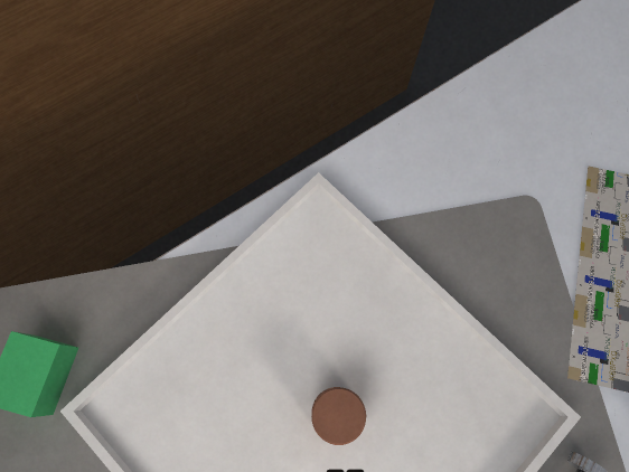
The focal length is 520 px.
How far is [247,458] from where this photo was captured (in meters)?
0.436

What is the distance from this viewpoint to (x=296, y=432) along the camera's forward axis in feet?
1.450

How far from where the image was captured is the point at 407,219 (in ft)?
1.632

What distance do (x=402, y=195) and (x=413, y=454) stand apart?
0.773ft

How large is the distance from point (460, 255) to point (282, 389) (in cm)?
20.5

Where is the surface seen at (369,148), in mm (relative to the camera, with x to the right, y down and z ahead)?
(56, -88, 519)

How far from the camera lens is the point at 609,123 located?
20.78 inches

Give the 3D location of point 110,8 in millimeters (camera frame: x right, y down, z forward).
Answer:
(-239, -267, 612)

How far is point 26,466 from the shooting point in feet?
1.435

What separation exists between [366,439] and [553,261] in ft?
0.786

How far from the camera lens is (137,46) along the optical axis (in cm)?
68.7

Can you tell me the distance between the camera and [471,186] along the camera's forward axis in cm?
50.9

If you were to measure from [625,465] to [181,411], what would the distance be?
0.383m

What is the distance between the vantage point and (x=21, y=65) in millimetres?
608
